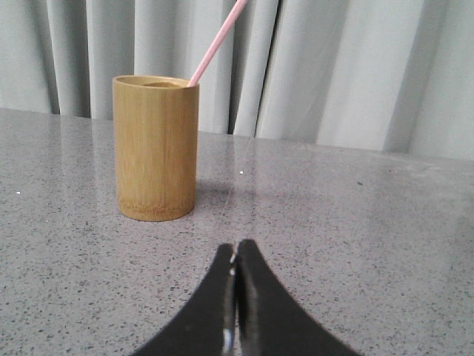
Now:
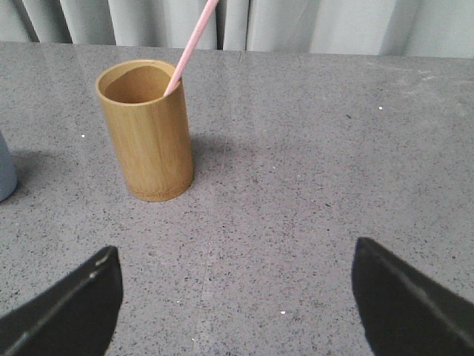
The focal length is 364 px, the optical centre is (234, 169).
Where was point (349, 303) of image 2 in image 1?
[385, 332]
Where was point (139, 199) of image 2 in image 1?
[129, 218]
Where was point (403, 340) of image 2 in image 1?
on the gripper
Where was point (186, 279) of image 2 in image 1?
[172, 288]
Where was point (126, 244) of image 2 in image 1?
[104, 251]
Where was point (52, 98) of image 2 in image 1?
[59, 145]
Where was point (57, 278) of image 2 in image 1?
[9, 273]
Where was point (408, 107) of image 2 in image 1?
[420, 183]
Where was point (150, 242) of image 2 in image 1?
[134, 252]
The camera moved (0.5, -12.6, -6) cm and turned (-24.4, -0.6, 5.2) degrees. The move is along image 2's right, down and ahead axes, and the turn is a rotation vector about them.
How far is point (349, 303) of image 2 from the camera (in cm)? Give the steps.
Same point in image 1: (385, 332)
Lens distortion: small
Without the rotation = (385, 332) rotated by (24.4, 0.6, -5.2) degrees = (383, 155)
Parallax in y = 155 - 303 = -148 px
Pixels from centre = 155 - 169 = -14 px
Depth = (focal length · move down - pixels from centre · move ahead) / parallax = (364 · (-12.6) - (-14) · (-6)) / (-148) = (-4586.4 - 84) / (-148) = -4670.4 / (-148) = 31.6 cm
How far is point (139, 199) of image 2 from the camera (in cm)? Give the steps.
Same point in image 1: (129, 218)
Lens distortion: small
Without the rotation = (129, 218) rotated by (24.4, 0.6, -5.2) degrees = (128, 70)
Parallax in y = 70 - 199 = -129 px
Pixels from centre = 70 - 169 = -99 px
Depth = (focal length · move down - pixels from centre · move ahead) / parallax = (364 · (-12.6) - (-99) · (-6)) / (-129) = (-4586.4 - 594) / (-129) = -5180.4 / (-129) = 40.2 cm
